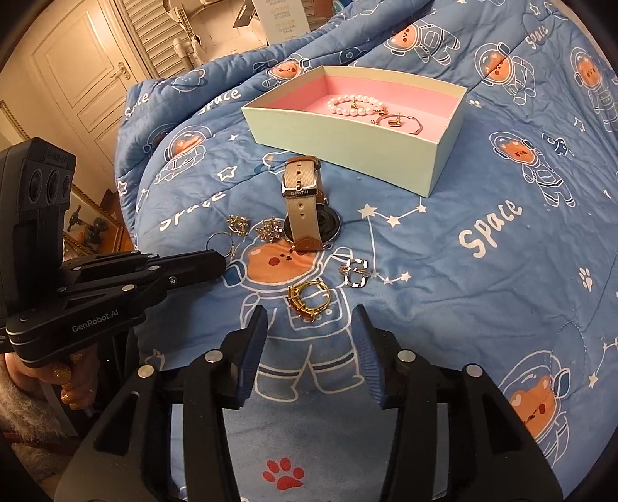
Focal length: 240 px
Q: What's the grasp width for the small charm @ <271, 231>, in millimetres?
A: About 18mm.
Q: Of the two, the watch @ <312, 224> and the small charm @ <271, 231>, which one is farther back?
A: The small charm.
Q: Nearer to camera: the pink-lined box @ <290, 117>, or the blue quilt @ <498, 270>?
A: The blue quilt.
